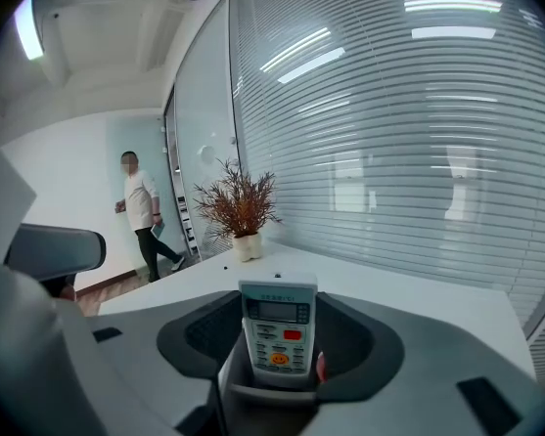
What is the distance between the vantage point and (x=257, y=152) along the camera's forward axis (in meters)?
0.53

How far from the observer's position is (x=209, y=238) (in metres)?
1.15

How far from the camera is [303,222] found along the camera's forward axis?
46.7cm

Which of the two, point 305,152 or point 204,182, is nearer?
point 305,152

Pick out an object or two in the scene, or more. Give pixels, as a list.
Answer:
- person (144, 217)
- white remote control (278, 335)

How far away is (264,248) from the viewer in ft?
1.70

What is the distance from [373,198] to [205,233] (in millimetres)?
1204

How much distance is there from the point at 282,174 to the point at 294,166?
54mm

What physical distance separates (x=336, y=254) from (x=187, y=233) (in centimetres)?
245.2

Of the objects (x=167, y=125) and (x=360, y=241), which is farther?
(x=167, y=125)

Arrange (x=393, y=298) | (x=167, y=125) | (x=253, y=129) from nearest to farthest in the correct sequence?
(x=393, y=298), (x=253, y=129), (x=167, y=125)

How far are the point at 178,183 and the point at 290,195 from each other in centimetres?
226.5

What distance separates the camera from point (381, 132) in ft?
0.83

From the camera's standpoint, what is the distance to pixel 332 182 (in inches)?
14.52

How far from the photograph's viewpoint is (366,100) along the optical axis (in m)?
0.25

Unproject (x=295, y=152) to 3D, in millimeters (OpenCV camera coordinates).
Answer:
(67, -199, 425)

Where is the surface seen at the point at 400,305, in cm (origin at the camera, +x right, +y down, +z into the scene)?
(22.3, 15.4, 18.2)

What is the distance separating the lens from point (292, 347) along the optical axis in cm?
8.3
